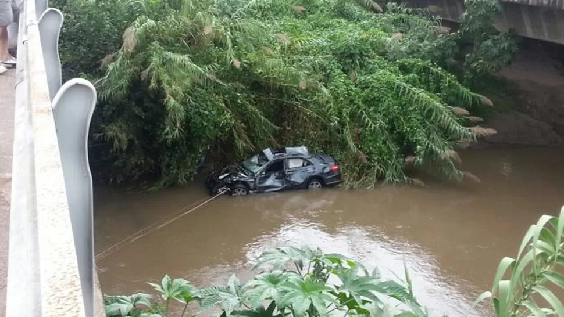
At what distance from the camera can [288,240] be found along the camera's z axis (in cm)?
1108

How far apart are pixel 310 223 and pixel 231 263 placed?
6.67 feet

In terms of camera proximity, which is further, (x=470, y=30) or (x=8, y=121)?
(x=470, y=30)

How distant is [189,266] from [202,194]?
2733mm

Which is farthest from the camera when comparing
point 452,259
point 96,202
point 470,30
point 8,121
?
point 470,30

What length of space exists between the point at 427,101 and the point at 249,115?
368cm

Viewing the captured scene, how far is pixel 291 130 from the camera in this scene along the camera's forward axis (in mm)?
14016

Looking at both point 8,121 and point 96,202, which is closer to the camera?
point 8,121

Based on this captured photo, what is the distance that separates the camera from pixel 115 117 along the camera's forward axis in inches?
488

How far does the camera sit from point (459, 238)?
37.1ft

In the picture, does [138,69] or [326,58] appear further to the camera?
[326,58]

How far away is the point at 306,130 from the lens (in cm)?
1385

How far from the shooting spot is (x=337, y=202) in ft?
41.5

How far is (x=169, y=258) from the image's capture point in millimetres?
10469

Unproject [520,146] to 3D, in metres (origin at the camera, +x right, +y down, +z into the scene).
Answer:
(5.76, -0.29, 16.03)

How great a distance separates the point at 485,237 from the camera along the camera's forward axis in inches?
446

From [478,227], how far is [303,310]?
9.85 meters

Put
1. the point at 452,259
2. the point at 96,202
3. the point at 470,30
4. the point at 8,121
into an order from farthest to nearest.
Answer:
1. the point at 470,30
2. the point at 96,202
3. the point at 452,259
4. the point at 8,121

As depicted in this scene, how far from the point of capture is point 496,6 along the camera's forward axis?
46.4 ft

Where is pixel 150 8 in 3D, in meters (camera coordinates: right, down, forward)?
(-2.51, -2.87, 12.70)

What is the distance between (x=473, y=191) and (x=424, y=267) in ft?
12.2

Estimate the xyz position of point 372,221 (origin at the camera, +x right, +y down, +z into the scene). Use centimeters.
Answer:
(164, 114, 1195)

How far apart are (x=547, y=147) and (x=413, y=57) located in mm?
3942
